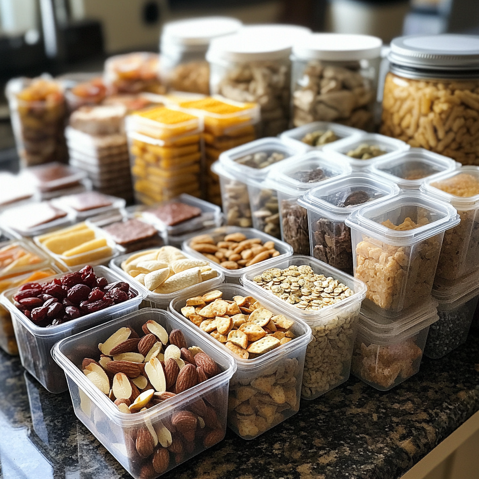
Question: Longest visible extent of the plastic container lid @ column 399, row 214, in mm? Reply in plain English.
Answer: A ruler laid along the plastic container lid @ column 399, row 214 would read about 108 millimeters.

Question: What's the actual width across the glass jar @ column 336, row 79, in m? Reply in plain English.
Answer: Edge to edge, the glass jar @ column 336, row 79 spans 0.106 meters.

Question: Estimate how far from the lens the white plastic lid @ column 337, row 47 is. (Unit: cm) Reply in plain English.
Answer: Seen from the camera, the white plastic lid @ column 337, row 47 lies at a depth of 101.4 centimeters.

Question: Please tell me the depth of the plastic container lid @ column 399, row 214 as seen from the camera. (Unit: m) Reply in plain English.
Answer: Along the camera's viewing axis, the plastic container lid @ column 399, row 214 is 0.839 meters out.

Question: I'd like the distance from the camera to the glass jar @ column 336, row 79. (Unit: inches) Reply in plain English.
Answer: From the viewpoint of this photo, the glass jar @ column 336, row 79 is 39.7 inches away.

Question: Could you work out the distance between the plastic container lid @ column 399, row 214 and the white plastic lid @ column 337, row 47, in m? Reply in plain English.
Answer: The vector from the plastic container lid @ column 399, row 214 to the white plastic lid @ column 337, row 47 has a length of 0.270 meters.

